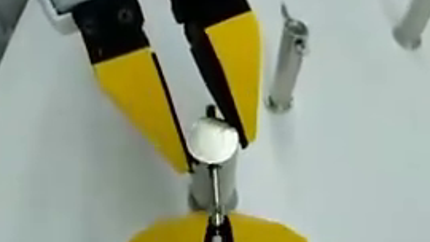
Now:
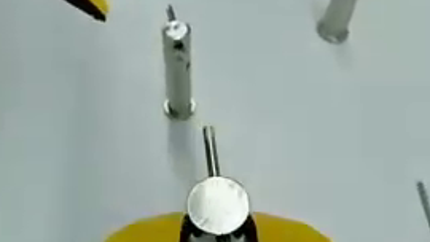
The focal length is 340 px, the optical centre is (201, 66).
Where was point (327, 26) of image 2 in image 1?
[403, 33]
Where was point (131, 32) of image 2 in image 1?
hidden
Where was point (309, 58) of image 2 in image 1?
[389, 61]
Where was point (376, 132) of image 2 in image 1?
out of view
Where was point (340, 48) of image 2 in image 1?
[414, 54]
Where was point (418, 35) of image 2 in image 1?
out of view
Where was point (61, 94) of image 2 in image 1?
hidden
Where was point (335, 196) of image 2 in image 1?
[416, 188]
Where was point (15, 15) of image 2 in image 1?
hidden
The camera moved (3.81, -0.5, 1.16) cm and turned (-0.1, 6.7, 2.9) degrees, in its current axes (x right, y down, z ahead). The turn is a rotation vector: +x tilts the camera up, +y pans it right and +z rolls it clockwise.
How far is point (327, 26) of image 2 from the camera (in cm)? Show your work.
In image 1: (403, 33)
Lens distortion: too large to triangulate
Depth ~ 24.4 cm
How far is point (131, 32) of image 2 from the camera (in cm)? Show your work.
In image 1: hidden, so can't triangulate
Depth ~ 25.0 cm
